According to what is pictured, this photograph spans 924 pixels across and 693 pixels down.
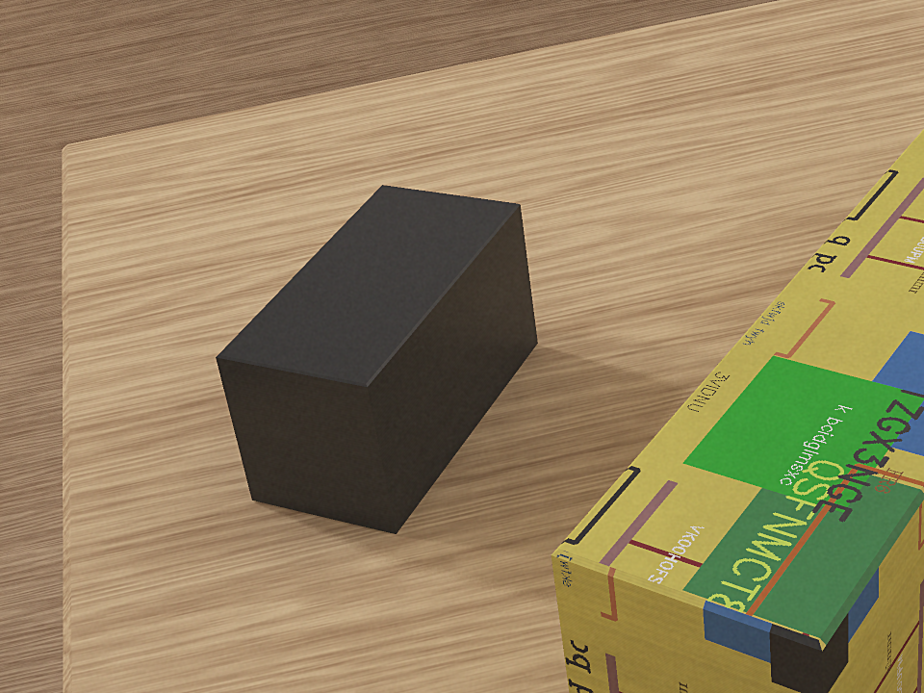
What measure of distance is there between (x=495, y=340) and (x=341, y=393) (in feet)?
0.156

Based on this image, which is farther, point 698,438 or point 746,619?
point 698,438

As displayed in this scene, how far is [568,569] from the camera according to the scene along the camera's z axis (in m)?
0.226

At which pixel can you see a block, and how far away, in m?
[381, 356], 0.295 m

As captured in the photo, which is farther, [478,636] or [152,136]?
[152,136]

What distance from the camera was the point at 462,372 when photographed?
320 millimetres

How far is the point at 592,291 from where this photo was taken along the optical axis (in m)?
0.363

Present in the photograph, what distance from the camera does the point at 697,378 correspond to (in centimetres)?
33.4

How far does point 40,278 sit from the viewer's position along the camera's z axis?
2280mm

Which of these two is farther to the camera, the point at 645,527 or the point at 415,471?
the point at 415,471

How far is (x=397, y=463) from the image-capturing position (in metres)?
0.303

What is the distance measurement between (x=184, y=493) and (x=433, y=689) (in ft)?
0.241

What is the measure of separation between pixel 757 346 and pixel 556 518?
6.3cm

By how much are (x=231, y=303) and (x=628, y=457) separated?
0.105 meters

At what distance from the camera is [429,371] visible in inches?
12.13

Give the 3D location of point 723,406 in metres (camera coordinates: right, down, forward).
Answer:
(0.037, 0.008, 0.246)

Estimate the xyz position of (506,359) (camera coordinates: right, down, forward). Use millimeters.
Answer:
(9, 3, 337)

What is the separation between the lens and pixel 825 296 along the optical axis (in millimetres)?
265
